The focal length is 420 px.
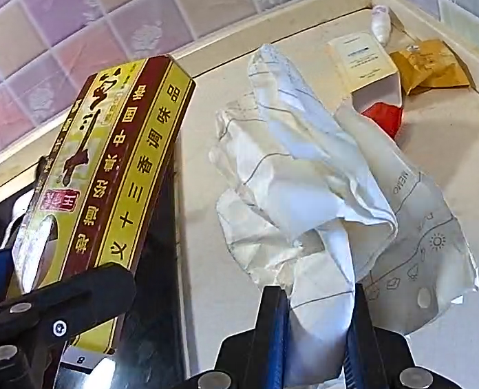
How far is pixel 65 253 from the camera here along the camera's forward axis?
0.15 m

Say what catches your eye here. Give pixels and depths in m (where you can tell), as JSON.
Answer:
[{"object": "small white bottle", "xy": [381, 24]}, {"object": "crumpled white paper bag", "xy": [326, 193], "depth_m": 0.109}, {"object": "pale yellow carton", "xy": [364, 66], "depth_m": 0.397}, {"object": "orange packet", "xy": [433, 70], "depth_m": 0.397}, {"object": "red wrapper", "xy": [386, 119]}]

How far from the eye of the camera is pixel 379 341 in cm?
9.0

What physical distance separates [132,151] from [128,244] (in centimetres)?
3.5

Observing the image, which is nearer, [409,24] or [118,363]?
[118,363]

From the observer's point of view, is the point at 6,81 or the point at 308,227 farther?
the point at 6,81

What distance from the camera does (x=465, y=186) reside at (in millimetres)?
326

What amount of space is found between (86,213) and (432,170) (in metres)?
0.30

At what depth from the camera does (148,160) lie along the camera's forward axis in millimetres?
167

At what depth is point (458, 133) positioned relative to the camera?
36.4 centimetres

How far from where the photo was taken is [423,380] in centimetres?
7.2

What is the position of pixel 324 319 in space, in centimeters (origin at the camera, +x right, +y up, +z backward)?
(2.0, -3.0, -10.0)

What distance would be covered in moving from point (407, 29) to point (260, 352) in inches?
20.01

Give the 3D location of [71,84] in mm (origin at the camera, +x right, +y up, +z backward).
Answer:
(-268, 171, -631)

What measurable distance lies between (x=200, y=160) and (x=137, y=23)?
0.25 meters

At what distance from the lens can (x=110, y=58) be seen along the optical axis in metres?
0.61

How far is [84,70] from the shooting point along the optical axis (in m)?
0.62

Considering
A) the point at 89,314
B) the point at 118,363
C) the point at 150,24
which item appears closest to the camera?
the point at 89,314
